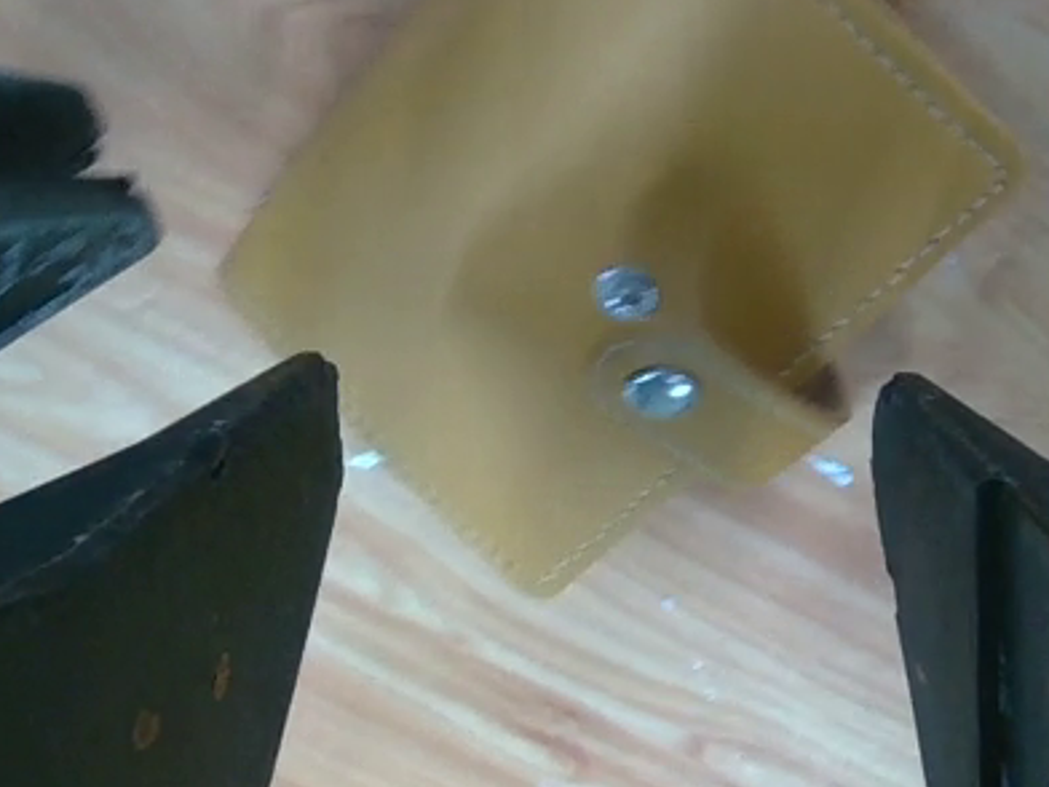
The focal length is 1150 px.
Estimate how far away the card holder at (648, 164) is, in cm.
16.8
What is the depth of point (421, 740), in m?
0.225
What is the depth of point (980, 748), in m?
0.099
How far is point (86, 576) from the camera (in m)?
0.083
